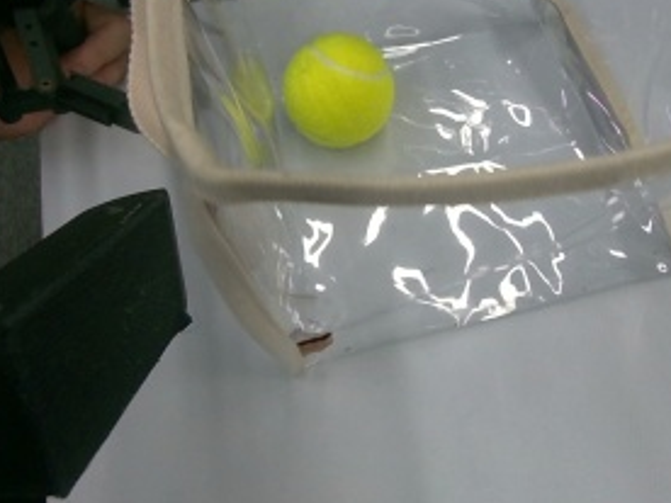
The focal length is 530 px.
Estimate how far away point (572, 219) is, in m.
0.331
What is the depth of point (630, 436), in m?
0.288
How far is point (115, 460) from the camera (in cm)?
28.4
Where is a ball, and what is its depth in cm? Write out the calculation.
Position in the image: (339, 91)
Edge pixels: (313, 39), (364, 141)
Size in the image = √((364 − 313)² + (141 − 39)²) = 114 px
True size ≈ 6.7 cm
Depth = focal length × true size / size in the image = 530 × 6.7 / 114 = 31.1 cm
